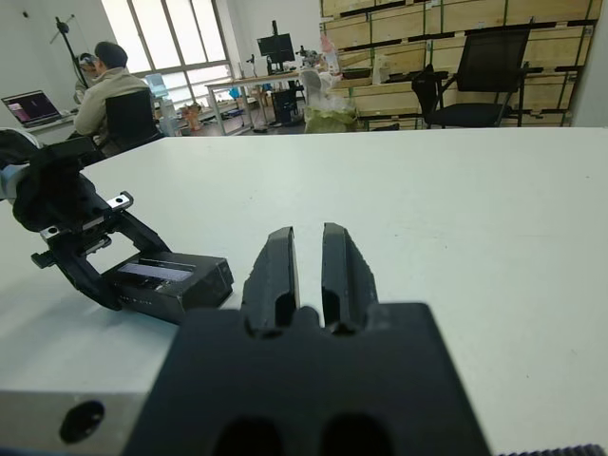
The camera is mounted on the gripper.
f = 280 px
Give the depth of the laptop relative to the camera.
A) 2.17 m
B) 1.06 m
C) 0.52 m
A
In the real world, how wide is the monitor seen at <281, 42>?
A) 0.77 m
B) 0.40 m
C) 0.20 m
B
